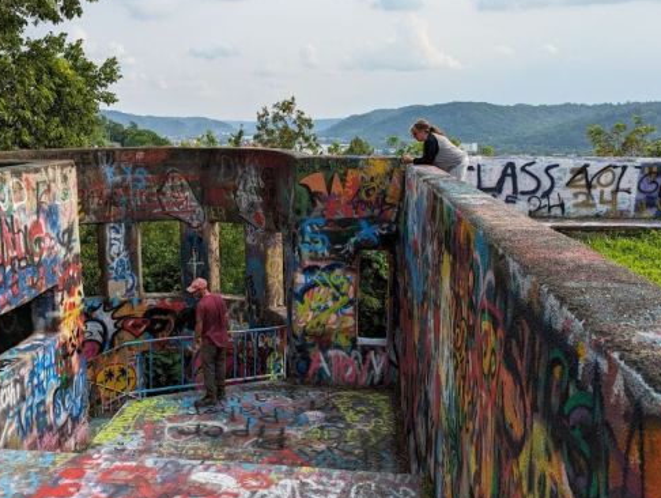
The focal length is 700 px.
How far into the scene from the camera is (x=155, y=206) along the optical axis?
13.2 m

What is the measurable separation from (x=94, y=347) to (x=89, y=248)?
6.99 meters

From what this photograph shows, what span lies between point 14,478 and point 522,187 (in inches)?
375

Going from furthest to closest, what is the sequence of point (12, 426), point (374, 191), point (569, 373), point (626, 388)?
1. point (374, 191)
2. point (12, 426)
3. point (569, 373)
4. point (626, 388)

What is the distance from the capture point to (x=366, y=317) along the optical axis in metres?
16.7

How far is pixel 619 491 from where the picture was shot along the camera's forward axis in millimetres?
1693

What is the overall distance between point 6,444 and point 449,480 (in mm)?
4546

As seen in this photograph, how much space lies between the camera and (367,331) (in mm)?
17367

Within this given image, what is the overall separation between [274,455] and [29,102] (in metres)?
10.3

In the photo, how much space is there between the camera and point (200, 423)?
8.71 meters

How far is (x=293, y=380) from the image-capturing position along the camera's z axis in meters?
10.3

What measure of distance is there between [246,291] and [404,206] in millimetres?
5972

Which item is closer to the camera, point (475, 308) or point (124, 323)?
point (475, 308)

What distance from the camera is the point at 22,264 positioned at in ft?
23.5

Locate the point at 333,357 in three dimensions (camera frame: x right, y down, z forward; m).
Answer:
(0.04, 1.55, 10.14)

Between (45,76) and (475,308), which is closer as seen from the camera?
(475,308)

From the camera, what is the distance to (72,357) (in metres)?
8.55

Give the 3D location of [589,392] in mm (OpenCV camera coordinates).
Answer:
(665, 369, 1876)

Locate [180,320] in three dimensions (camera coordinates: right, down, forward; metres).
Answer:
(-3.10, 1.47, 14.29)

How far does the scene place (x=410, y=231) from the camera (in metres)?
7.82

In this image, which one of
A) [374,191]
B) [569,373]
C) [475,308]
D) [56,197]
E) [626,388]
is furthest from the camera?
[374,191]

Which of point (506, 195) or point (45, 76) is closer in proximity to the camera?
point (506, 195)

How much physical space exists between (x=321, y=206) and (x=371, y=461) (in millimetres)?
3538
